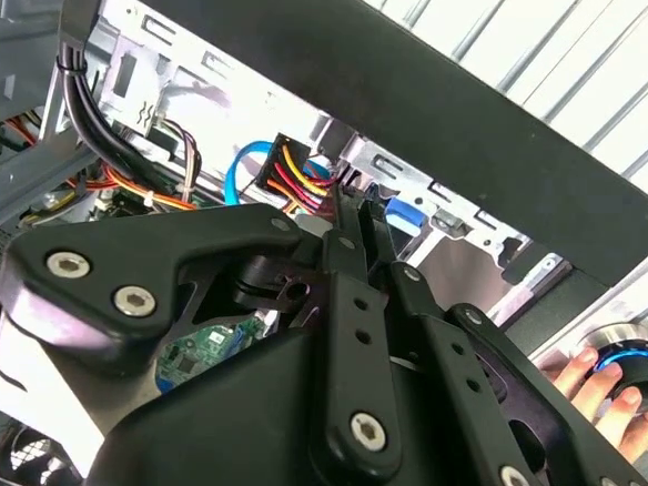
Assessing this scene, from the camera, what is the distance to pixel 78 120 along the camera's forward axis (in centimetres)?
20.5

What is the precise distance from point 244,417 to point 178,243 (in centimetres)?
3.9

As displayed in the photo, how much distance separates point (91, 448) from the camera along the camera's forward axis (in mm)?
65

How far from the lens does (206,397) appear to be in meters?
0.066

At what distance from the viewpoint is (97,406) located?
6.6cm

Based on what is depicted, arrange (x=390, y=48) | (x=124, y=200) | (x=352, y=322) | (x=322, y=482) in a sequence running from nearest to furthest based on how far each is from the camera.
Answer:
(x=322, y=482) → (x=352, y=322) → (x=390, y=48) → (x=124, y=200)

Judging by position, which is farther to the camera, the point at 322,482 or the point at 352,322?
the point at 352,322

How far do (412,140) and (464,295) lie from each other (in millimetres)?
131

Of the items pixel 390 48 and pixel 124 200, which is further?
pixel 124 200

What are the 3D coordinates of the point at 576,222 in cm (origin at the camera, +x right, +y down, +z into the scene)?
(9.3, -0.8, 16.1)

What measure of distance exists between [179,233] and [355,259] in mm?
49

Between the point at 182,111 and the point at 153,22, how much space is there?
0.195 metres

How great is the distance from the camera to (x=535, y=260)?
0.176 meters

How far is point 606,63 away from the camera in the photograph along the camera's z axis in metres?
0.295

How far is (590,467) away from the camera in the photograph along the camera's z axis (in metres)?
0.083

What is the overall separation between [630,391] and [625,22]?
282 mm

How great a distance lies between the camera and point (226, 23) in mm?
140

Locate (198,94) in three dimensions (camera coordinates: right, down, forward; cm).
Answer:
(-9.2, -10.9, 32.1)

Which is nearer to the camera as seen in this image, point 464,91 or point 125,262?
point 125,262

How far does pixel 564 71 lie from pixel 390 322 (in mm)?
270

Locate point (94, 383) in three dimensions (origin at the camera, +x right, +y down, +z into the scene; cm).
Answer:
(-3.6, 2.2, 6.9)

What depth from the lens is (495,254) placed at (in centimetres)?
18.8

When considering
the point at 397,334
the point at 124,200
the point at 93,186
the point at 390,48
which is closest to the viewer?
the point at 397,334
